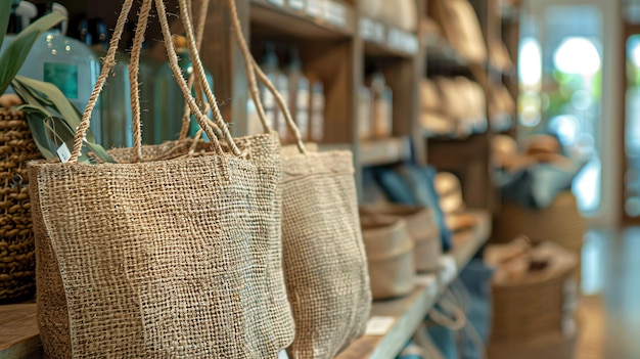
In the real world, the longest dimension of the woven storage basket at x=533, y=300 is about 0.39 m.
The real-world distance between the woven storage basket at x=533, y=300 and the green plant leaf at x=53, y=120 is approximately 2.47 m.
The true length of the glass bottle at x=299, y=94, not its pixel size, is 0.23 m.
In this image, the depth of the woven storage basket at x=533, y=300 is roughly 4.11 m.
